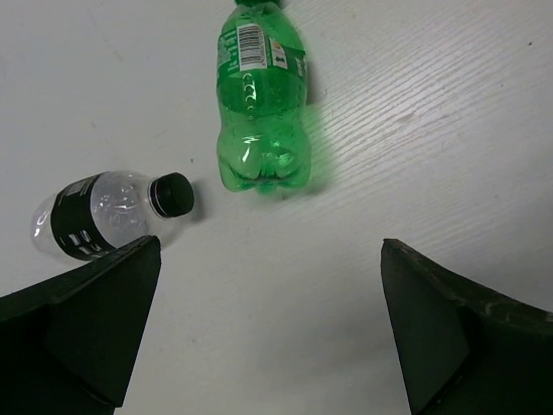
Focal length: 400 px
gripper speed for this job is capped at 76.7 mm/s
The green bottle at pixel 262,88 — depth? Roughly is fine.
In camera coordinates, the green bottle at pixel 262,88 has a depth of 24 centimetres.
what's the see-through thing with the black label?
it's a clear plastic bottle lying on its side.
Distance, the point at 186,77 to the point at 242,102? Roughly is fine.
Measured in 3D, the distance from the point at 186,77 to the point at 242,102 is 10 centimetres.
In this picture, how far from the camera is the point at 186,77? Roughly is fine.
In this image, the depth of the point at 186,77 is roughly 32 centimetres.
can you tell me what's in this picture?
a green plastic bottle and a clear one with a black cap are lying on a pale surface, with two dark gripper fingers at the bottom.
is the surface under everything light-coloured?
yes, it's a pale whitish-grey.
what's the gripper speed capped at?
it's capped at 76.7 mm/s.
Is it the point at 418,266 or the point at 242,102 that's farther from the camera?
Between the point at 242,102 and the point at 418,266, the one that lies farther from the camera is the point at 242,102.
